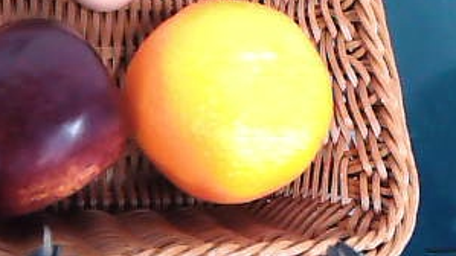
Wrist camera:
What's the camera's distance to the orange at (229, 84) in cm?
Answer: Approx. 23.8 cm.
How wide does the hand have to open to take the orange at (229, 84) in cm?
Answer: Approx. 7.4 cm.
